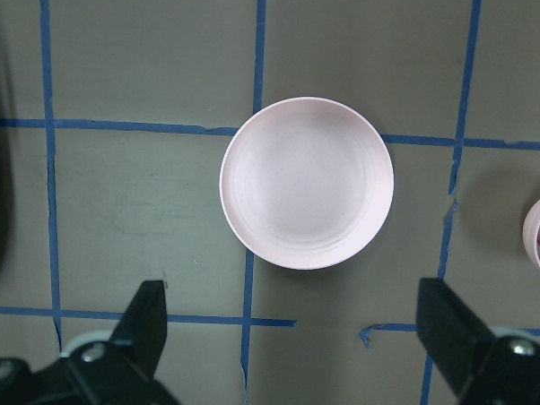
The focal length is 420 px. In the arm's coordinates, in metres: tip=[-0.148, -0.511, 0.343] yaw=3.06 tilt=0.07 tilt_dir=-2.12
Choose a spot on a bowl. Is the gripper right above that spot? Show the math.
Bowl: at (308, 180)
Spot straight below the gripper: (267, 180)
Gap right in the image ≈ 0.048 m
Gap up in the image ≈ -0.001 m
Image right, in the arm's axes = (cos(yaw), sin(yaw)) = (cos(3.06), sin(3.06)) = (-0.997, 0.082)
Image up, in the arm's axes = (-sin(yaw), cos(yaw)) = (-0.082, -0.997)
Move = gap right × image right + gap up × image up = 0.048 × (-0.997, 0.082) + (-0.001) × (-0.082, -0.997) = (-0.048, 0.005) m
New position = tip + move = (-0.148, -0.511) + (-0.048, 0.005) = (-0.196, -0.506) m
Distance to move = √((-0.048)² + 0.005²) = 0.048 m
Lined up (within 0.02 m)? 0.048 ≥ 0.02, so no
